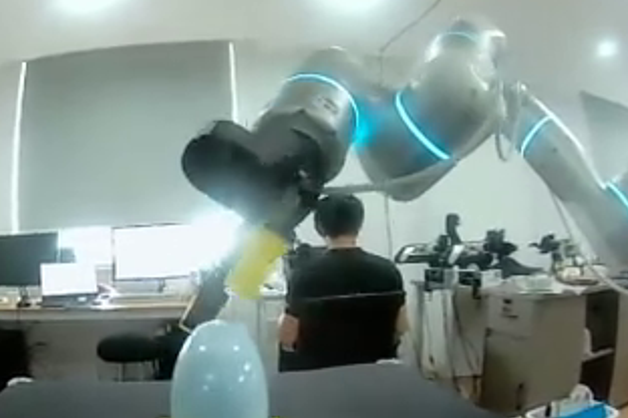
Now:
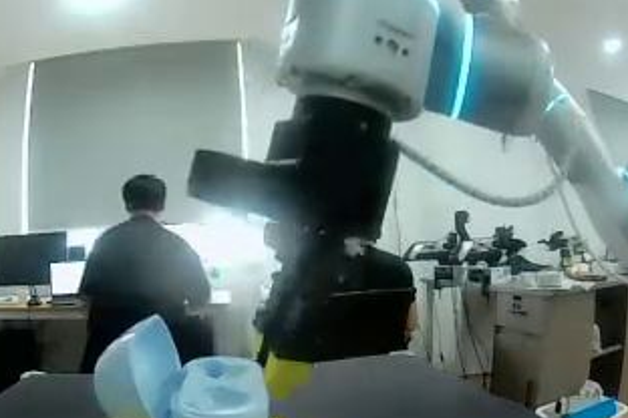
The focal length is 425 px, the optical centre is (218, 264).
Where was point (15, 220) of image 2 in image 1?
[5, 220]
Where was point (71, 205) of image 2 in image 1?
[62, 205]
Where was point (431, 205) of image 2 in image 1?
[423, 208]
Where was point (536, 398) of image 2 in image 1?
[526, 401]
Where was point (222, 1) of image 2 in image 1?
[215, 1]
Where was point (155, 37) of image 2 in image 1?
[148, 37]
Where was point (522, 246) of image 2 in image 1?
[513, 249]
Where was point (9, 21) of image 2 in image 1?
[1, 20]
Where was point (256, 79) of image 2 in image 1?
[248, 80]
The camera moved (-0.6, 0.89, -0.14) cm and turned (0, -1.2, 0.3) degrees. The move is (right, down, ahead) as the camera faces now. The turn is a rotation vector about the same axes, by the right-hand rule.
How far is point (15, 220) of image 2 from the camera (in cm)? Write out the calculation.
In image 1: (5, 220)
Lens distortion: too large to triangulate
Estimated depth: about 270.9 cm
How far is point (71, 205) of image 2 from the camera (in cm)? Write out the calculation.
In image 1: (62, 205)
Lens distortion: too large to triangulate
Estimated depth: about 271.7 cm
